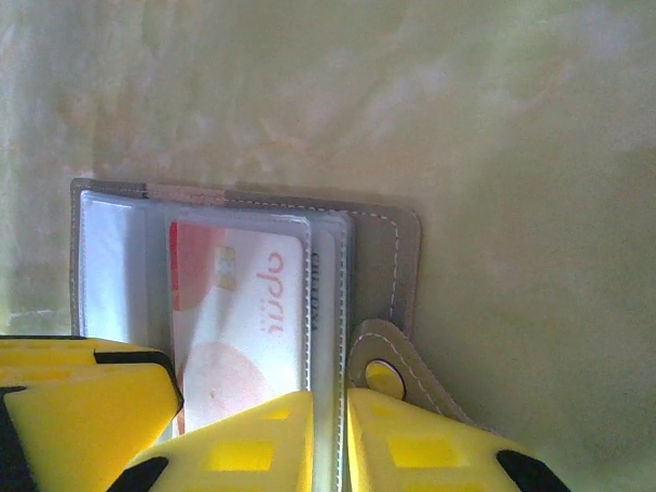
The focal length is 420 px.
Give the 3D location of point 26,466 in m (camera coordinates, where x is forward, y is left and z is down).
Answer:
(0.083, 0.061, 0.045)

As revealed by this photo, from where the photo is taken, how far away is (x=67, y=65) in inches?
7.31

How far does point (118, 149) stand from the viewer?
0.162m

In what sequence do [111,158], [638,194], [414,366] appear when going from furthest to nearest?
[111,158] > [414,366] > [638,194]

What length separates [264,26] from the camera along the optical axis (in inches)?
4.31

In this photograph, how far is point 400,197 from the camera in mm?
89

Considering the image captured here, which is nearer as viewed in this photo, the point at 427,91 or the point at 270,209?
the point at 427,91

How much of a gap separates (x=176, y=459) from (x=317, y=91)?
81mm

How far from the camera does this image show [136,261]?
14.4cm

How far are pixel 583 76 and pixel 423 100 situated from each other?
0.028 meters

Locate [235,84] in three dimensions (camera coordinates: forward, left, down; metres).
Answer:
(0.118, 0.026, -0.046)

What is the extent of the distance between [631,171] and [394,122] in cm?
4.3

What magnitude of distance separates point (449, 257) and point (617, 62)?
41 mm

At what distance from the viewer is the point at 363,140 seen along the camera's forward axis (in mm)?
94

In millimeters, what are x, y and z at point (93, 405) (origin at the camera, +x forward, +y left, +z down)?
(95, 54, 36)

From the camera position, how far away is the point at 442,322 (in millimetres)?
85

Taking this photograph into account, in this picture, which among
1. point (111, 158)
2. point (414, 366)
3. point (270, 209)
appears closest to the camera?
point (414, 366)

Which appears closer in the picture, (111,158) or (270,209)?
(270,209)

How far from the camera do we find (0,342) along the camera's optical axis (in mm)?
130

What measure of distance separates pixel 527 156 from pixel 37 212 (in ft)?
0.791

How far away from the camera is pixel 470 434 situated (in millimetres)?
69

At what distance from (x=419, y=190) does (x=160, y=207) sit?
8.9 centimetres

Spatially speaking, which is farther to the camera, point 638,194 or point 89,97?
point 89,97
